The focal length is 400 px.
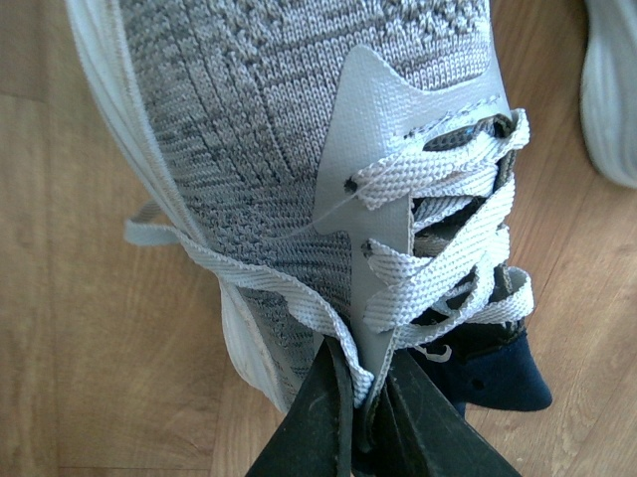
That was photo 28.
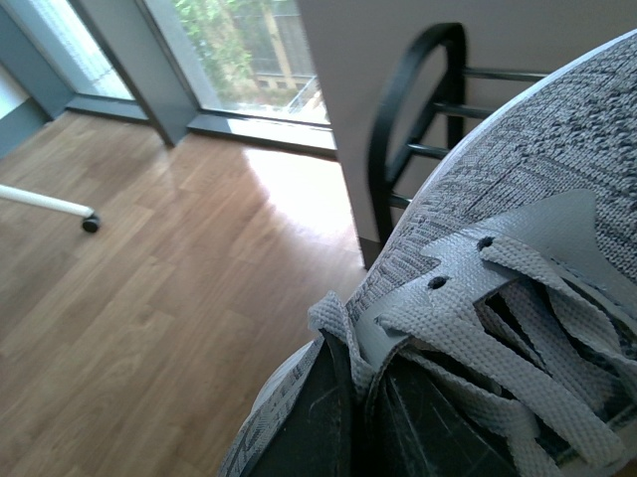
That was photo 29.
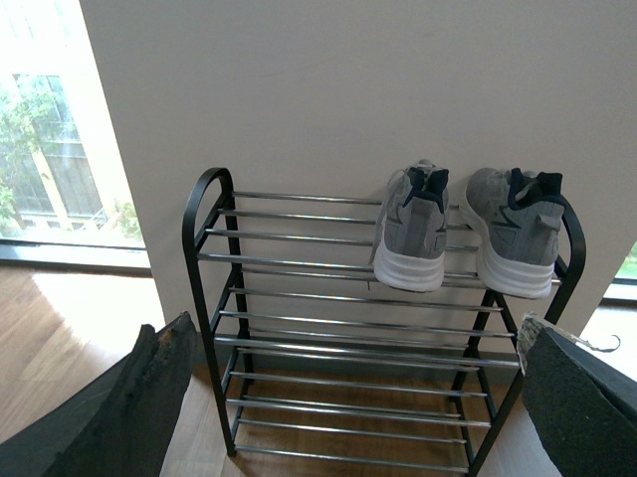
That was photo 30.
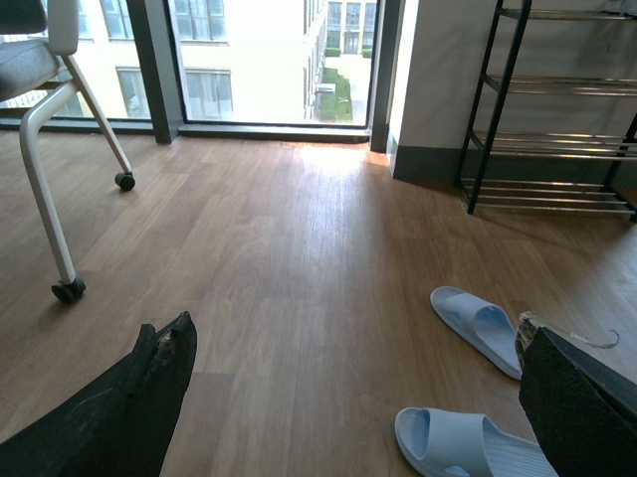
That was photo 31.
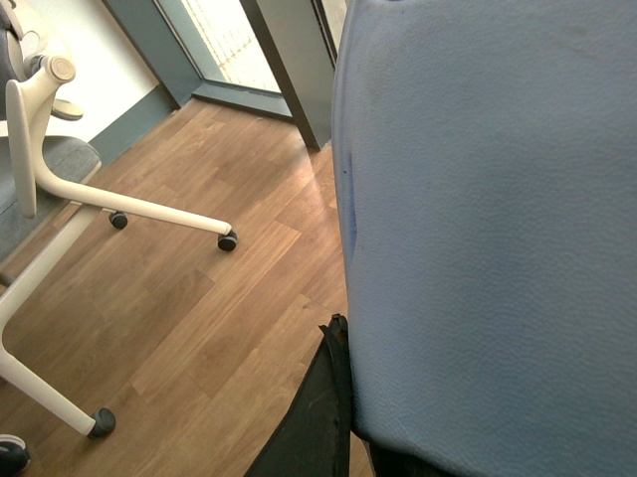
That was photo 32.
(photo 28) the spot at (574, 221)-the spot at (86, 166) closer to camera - The spot at (86, 166)
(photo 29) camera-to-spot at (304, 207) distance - 1189 mm
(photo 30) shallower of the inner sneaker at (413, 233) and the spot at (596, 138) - The inner sneaker at (413, 233)
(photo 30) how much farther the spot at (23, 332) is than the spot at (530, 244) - 634 mm
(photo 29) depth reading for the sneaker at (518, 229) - 95 mm
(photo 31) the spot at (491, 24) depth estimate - 1081 mm
